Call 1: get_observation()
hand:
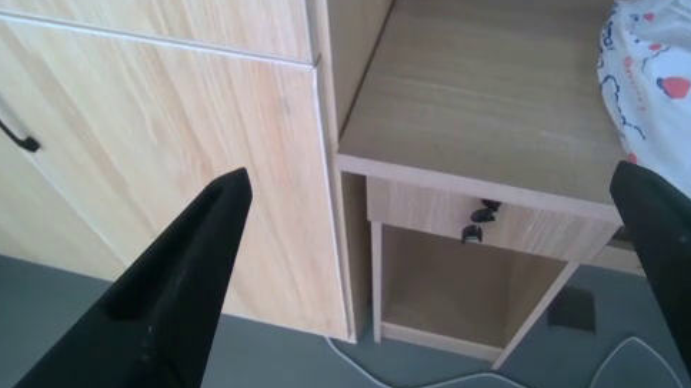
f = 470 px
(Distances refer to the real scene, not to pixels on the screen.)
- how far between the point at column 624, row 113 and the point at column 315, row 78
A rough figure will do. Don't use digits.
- thirteen inches
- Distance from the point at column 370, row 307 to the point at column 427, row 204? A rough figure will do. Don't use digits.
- twenty-three inches
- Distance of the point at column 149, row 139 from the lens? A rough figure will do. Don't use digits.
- twenty-three inches
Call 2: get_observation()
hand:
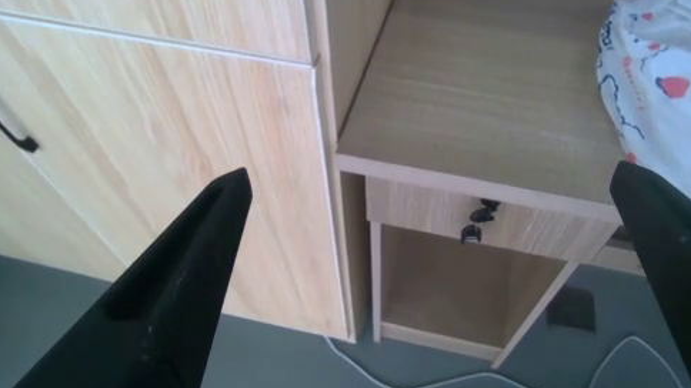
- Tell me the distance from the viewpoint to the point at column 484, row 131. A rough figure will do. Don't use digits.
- twenty inches
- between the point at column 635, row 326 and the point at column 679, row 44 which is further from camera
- the point at column 635, row 326
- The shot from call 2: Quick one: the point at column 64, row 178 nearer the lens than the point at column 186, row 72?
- no
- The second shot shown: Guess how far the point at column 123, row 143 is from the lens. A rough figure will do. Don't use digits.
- twenty-four inches
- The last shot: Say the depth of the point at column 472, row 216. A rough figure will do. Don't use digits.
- twenty inches
